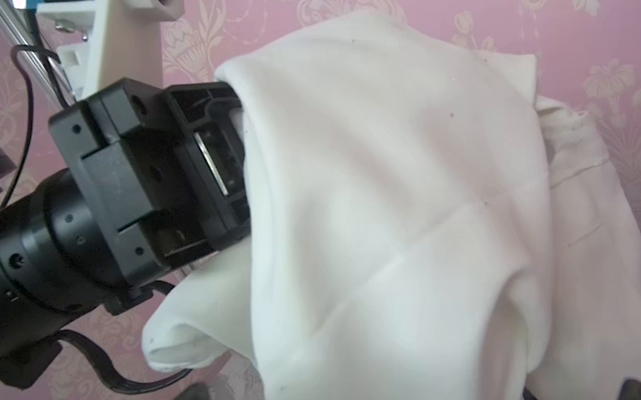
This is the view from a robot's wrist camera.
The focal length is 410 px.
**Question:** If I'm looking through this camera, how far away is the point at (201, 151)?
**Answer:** 17.8cm

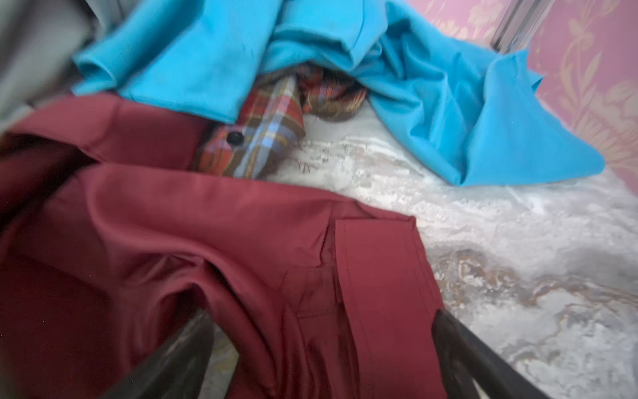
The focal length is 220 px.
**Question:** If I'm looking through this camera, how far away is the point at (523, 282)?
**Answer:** 15.0cm

